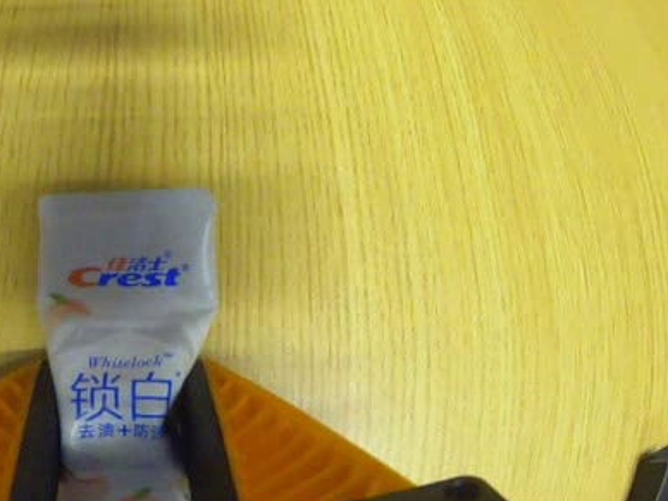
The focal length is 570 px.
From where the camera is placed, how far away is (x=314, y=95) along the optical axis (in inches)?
7.22

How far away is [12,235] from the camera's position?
5.53 inches

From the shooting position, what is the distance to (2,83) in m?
0.148

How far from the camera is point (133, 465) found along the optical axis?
118 mm

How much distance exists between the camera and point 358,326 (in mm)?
171

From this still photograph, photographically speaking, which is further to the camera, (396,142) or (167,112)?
(396,142)

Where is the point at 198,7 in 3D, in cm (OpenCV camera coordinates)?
(-4.5, -9.9, 17.8)

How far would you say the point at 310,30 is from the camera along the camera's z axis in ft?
0.623

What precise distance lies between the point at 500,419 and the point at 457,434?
0.059 feet

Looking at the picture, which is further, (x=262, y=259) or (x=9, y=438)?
(x=262, y=259)

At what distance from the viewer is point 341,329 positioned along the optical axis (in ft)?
0.555

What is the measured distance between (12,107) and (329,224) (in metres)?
0.110

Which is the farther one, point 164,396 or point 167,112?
point 167,112

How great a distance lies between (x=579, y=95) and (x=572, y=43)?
0.033m

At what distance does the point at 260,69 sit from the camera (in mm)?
179

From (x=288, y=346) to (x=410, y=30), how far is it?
0.142m

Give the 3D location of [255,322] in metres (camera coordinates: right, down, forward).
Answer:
(-0.022, 0.024, 0.161)
